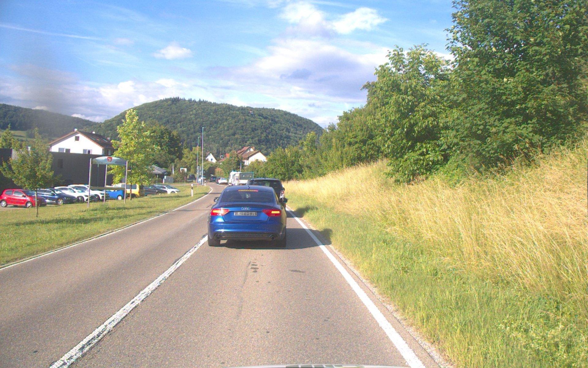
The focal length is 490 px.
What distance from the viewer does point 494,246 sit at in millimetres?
8377

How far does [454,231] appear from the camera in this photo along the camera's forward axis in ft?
31.7

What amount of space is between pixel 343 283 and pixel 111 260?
15.0 feet

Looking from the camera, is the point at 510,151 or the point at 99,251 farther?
the point at 510,151

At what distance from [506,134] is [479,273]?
8821mm

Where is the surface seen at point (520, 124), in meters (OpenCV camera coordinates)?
(6.70, -1.61, 14.94)

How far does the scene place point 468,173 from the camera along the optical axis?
15.9 metres

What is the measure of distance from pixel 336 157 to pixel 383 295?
3766 centimetres

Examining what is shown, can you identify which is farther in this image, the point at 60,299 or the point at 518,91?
the point at 518,91

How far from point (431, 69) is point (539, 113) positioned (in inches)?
340

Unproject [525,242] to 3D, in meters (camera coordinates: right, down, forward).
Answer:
(3.81, 0.98, 8.30)

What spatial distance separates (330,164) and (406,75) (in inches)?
927

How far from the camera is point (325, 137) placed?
51.1 metres

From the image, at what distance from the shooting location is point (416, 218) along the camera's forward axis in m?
12.4

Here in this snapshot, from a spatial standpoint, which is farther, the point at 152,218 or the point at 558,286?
the point at 152,218

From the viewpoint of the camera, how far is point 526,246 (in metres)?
7.22

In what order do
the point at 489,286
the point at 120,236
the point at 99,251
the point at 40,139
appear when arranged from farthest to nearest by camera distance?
the point at 40,139, the point at 120,236, the point at 99,251, the point at 489,286

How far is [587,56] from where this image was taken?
14.7 m

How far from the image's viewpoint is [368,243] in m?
10.9

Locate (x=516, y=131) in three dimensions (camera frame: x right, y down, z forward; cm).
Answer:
(600, -130, 1366)

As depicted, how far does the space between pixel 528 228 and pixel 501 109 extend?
10.4 metres

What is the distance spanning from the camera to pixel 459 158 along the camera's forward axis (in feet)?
61.1

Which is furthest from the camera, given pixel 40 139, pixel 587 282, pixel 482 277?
pixel 40 139
